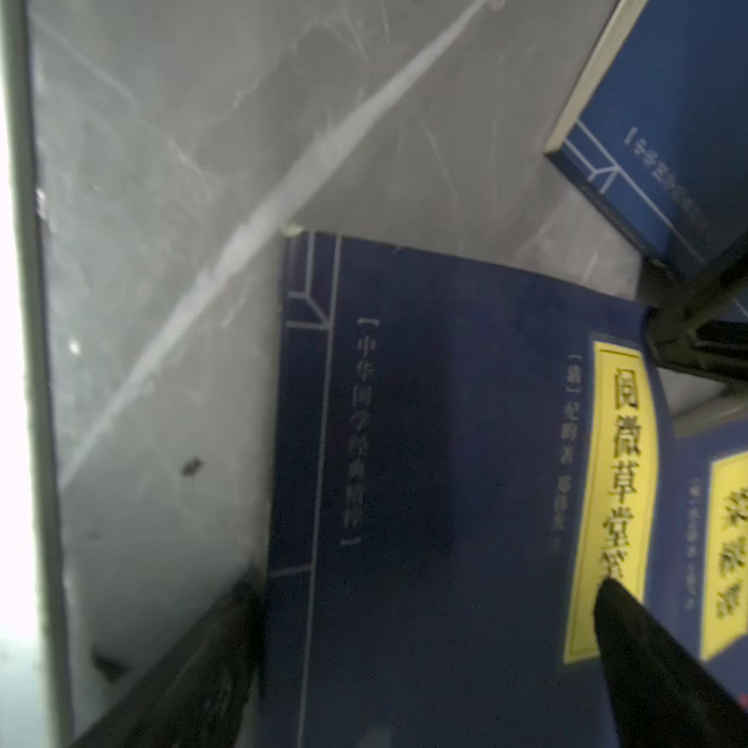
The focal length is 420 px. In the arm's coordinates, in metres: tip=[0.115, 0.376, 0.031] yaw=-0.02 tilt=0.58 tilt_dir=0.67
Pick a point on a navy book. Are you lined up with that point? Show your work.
Navy book: pixel (489, 476)
Spot straight below the gripper: (401, 578)
Error right in the picture ≈ 0.025 m
Error up in the picture ≈ 0.019 m
Picture right, in the arm's axes = (cos(yaw), sin(yaw)) = (cos(-0.02), sin(-0.02)) = (1.000, -0.020)
Picture up, in the arm's axes = (-sin(yaw), cos(yaw)) = (0.020, 1.000)
Move = error right * picture right + error up * picture up = 0.025 * (1.000, -0.020) + 0.019 * (0.020, 1.000) = (0.025, 0.018) m
Goal = tip + move = (0.115, 0.376) + (0.025, 0.018) = (0.140, 0.394) m
Length of the move = sqrt(0.025^2 + 0.018^2) = 0.031 m
Lined up (within 0.02 m)? 0.031 >= 0.02, so no
